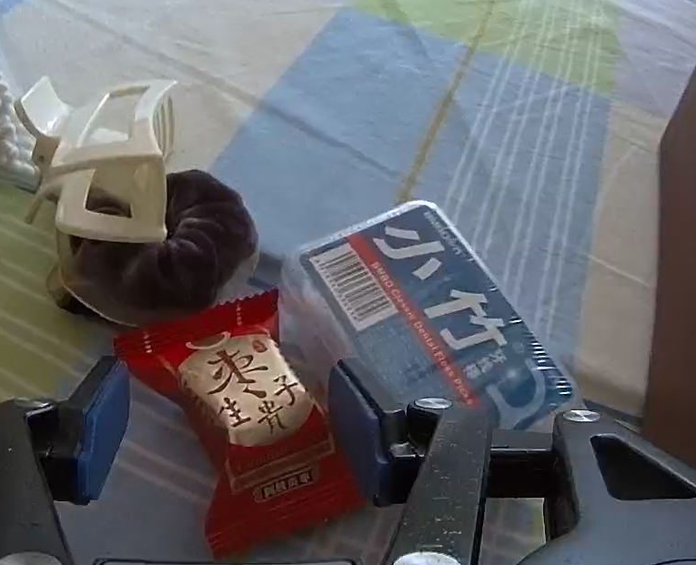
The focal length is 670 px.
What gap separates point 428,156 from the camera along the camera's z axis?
272 millimetres

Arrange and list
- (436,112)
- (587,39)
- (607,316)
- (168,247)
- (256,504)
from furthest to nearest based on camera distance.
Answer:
1. (587,39)
2. (436,112)
3. (607,316)
4. (168,247)
5. (256,504)

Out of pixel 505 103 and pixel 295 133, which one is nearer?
pixel 295 133

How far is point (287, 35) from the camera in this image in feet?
1.013

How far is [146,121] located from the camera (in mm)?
194

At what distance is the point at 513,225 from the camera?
256mm

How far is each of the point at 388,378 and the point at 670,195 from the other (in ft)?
0.547

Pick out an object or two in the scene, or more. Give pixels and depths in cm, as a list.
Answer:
- red candy packet (259, 418): 16.8 cm
- dental floss pick box (438, 308): 19.0 cm

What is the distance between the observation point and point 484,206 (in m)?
0.260

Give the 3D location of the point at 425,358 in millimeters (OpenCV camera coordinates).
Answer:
(21, 20, 181)

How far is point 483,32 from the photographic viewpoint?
0.337m

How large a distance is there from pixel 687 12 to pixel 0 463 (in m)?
0.482

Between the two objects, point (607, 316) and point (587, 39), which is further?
point (587, 39)

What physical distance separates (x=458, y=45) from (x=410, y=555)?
0.987ft

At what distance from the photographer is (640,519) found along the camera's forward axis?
0.227 ft

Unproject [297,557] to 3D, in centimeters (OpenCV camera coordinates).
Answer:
(-1.1, 7.4, 17.2)

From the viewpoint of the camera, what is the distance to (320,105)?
28.0cm

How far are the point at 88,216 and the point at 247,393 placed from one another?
68mm
